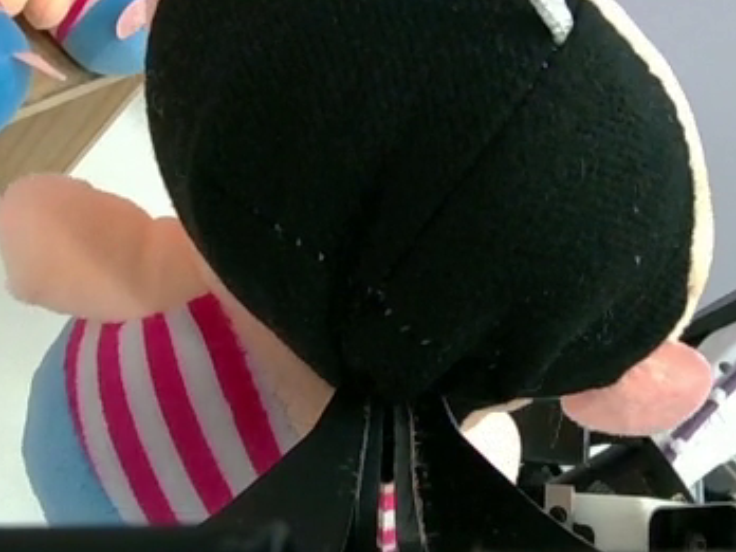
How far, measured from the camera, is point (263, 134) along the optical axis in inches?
4.92

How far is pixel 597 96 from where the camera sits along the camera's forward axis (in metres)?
0.118

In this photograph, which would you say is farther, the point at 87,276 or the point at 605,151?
the point at 87,276

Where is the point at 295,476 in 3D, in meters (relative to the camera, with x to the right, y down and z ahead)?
(-0.008, 0.022, 0.092)

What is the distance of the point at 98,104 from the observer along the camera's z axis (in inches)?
23.73

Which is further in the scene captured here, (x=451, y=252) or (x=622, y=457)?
(x=622, y=457)

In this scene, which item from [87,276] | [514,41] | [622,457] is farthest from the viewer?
[622,457]

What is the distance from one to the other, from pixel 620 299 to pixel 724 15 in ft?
2.266

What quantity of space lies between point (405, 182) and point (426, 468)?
45 millimetres

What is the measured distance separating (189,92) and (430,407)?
60mm

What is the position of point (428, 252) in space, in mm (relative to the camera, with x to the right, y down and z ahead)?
(9, -3, 123)

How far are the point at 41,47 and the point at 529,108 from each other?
43.1cm

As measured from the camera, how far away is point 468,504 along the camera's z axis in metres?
0.083

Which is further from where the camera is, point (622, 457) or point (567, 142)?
point (622, 457)

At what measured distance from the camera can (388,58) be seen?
4.69 inches

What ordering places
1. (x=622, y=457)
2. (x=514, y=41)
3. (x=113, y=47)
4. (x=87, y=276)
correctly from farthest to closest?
(x=113, y=47) → (x=622, y=457) → (x=87, y=276) → (x=514, y=41)

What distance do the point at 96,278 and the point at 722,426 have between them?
1.243 feet

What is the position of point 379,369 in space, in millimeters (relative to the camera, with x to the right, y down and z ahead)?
(2, 14, 127)

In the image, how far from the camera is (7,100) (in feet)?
1.219

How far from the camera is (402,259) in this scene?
0.407 feet

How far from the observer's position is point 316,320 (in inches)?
5.12

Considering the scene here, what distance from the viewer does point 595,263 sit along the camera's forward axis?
123mm
